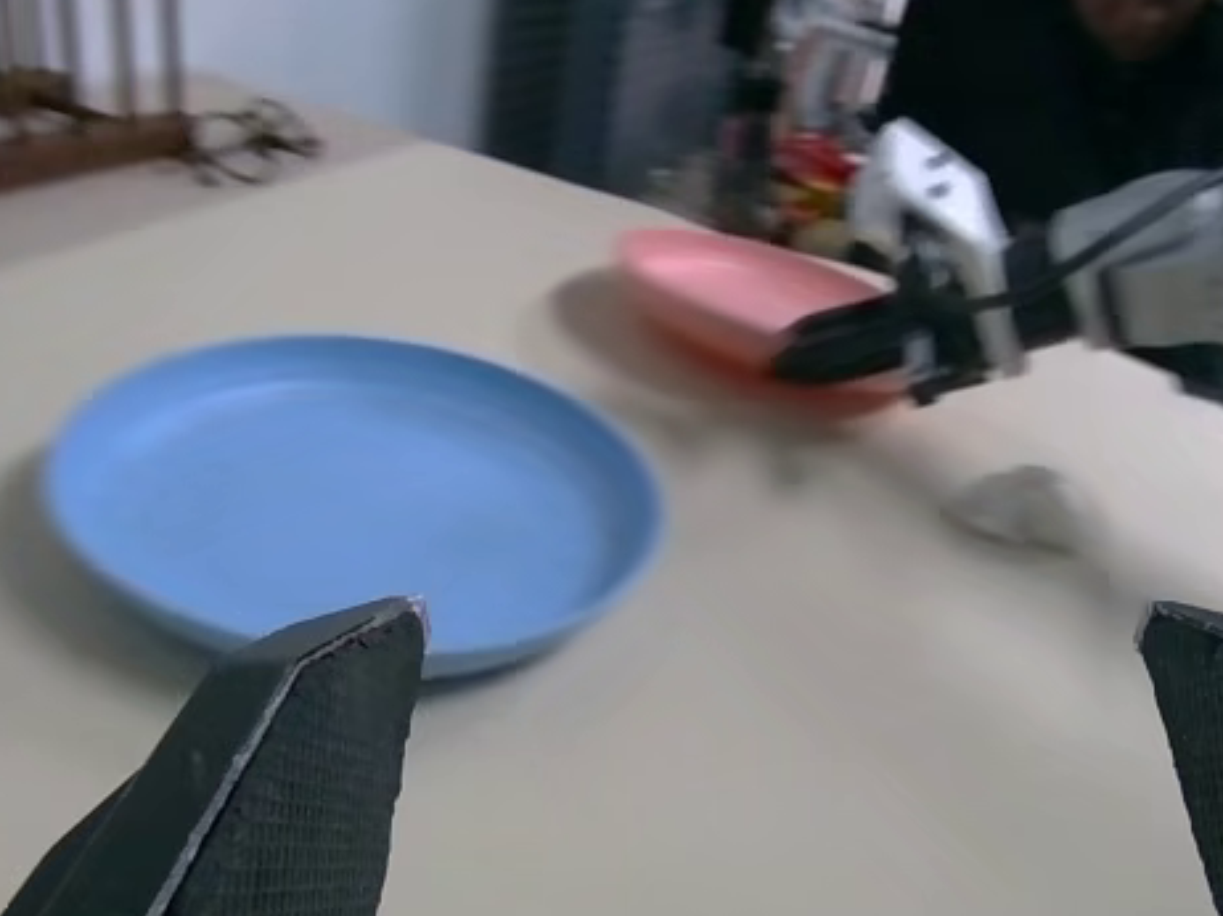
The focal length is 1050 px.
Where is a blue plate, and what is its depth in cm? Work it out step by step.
Position in the image: (252, 488)
Edges: (48, 461), (657, 539)
Size in pixels = sqrt((657 - 48)^2 + (539 - 461)^2) = 614 px
True size ≈ 18.6 cm
Distance = focal length * true size / size in pixels = 1050 * 18.6 / 614 = 31.8 cm
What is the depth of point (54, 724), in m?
0.254
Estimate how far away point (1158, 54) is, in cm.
85.0
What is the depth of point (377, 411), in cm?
40.3
